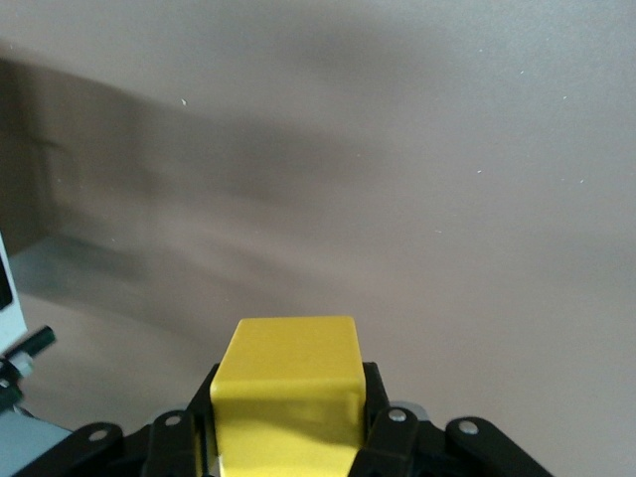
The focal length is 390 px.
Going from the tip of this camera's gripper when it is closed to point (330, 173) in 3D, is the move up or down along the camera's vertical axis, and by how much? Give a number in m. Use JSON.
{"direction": "up", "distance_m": 0.130}

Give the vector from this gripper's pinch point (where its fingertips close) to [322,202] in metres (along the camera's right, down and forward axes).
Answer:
(0.013, -0.102, 0.264)

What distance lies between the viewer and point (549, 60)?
1.030ft

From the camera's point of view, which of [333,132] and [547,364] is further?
[547,364]

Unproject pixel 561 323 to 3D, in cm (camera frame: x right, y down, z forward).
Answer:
(27.1, 9.4, 42.8)

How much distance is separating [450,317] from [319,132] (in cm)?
26.5

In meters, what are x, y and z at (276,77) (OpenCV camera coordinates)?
(-0.043, -0.159, 0.374)

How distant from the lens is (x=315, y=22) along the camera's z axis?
342mm

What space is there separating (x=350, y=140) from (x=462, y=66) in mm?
120

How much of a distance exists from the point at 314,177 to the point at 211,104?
13.3 cm

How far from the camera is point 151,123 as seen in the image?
1.414 ft

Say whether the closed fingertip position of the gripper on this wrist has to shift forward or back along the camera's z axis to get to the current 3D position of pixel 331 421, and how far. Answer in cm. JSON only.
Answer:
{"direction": "back", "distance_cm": 4.3}

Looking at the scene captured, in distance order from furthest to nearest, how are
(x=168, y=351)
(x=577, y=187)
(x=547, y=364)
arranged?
1. (x=168, y=351)
2. (x=547, y=364)
3. (x=577, y=187)

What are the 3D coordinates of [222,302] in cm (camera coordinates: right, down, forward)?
(-13.8, 8.8, 54.1)

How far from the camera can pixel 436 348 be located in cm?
48.9

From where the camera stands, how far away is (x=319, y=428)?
12.1 cm

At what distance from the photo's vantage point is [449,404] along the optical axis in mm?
531

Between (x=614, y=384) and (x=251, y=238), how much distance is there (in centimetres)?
46.5

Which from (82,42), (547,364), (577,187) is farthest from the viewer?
(547,364)

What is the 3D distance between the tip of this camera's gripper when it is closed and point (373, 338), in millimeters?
358

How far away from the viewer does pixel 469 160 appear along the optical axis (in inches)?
14.47

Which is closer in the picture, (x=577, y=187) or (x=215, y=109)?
(x=577, y=187)

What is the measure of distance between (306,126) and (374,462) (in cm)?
34.7

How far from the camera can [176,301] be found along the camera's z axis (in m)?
0.563

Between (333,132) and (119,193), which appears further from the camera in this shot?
(119,193)

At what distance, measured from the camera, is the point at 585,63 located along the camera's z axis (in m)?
0.309

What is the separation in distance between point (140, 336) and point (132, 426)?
11.30 inches
